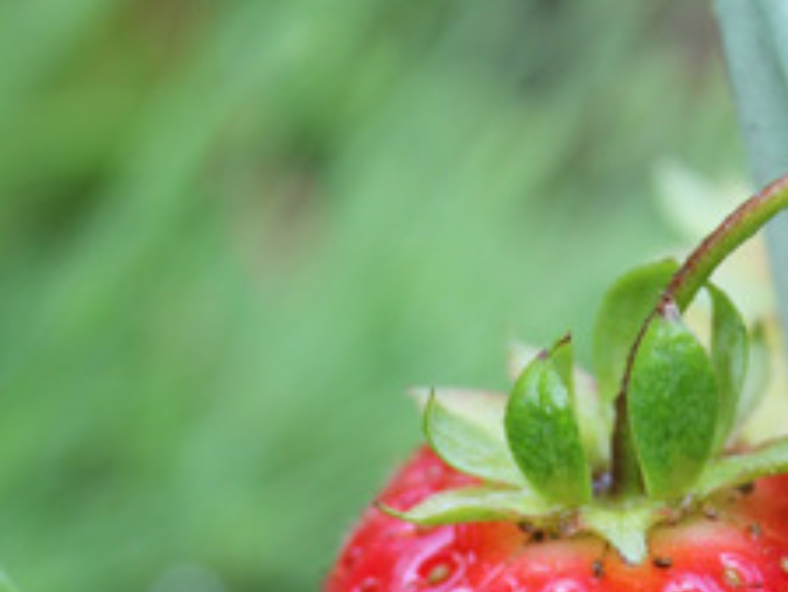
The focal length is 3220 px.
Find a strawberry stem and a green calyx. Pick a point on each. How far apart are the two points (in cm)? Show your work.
Strawberry stem: at (754, 222), depth ≈ 16.3 cm
Green calyx: at (614, 425), depth ≈ 18.2 cm
Gap across the image ≈ 1.1 cm
Depth gap = 18.2 − 16.3 = 1.9 cm
Distance = √(gap across the image² + depth gap²) = √(1.1² + 1.9²) = 2.2 cm
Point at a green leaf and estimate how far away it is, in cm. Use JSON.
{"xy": [674, 408], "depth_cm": 17.4}
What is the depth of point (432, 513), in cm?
18.3
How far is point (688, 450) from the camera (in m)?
0.18
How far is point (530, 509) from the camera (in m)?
0.18
